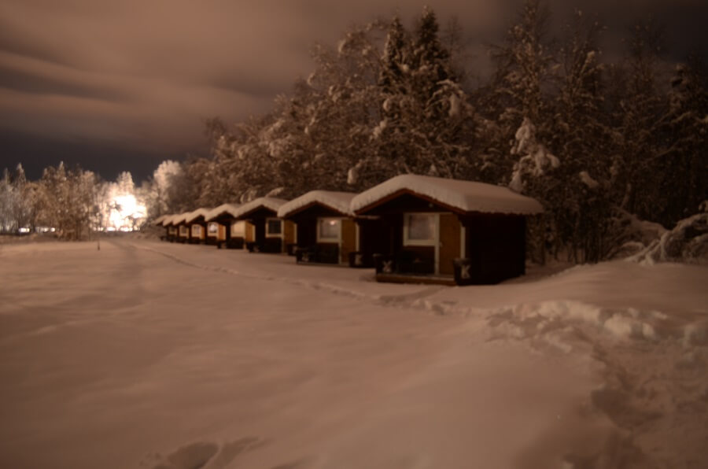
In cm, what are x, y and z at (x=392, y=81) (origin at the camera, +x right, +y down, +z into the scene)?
(219, -876, 2650)

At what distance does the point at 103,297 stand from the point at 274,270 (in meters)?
7.41

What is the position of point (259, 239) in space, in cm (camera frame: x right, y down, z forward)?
(-633, 34, 3116)

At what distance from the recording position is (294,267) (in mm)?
20000

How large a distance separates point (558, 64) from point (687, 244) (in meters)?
12.4

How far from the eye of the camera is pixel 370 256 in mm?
21094

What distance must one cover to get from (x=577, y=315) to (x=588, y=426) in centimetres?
389

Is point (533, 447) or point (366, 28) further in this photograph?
point (366, 28)

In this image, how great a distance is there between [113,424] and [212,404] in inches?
37.5

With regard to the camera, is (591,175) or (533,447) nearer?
(533,447)

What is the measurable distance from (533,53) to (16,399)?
2175 centimetres

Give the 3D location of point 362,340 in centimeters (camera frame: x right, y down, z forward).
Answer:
(13, 170, 745)

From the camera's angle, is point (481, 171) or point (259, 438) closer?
point (259, 438)

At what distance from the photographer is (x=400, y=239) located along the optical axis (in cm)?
1689

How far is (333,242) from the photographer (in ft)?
75.3

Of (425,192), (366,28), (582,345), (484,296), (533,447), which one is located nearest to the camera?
(533,447)

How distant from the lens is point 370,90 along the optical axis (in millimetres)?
28406

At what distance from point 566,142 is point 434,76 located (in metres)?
8.46

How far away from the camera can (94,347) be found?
7090 mm

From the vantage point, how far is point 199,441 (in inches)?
169

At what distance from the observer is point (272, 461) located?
386 cm

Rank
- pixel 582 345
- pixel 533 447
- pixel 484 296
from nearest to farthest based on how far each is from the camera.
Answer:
1. pixel 533 447
2. pixel 582 345
3. pixel 484 296

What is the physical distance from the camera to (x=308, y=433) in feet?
14.1
